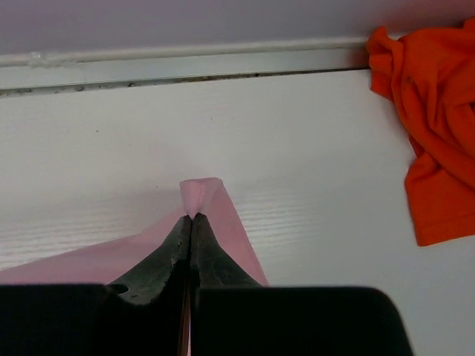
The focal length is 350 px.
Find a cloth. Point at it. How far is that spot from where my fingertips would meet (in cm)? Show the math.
Where the fingertips would meet: pixel (194, 223), depth: about 14.9 cm
Cloth: pixel (429, 71), depth: about 28.4 cm
Forward = object depth - fingertip depth = 28.4 - 14.9 = 13.5 cm
Right of the fingertips: about 19.0 cm
Down from the fingertips: about -10.8 cm
Distance = sqrt(forward^2 + right^2 + down^2) = sqrt(13.5^2 + 19.0^2 + (-10.8)^2) = 25.7 cm
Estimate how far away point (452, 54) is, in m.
0.299
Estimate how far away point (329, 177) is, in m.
0.303
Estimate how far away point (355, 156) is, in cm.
30.8
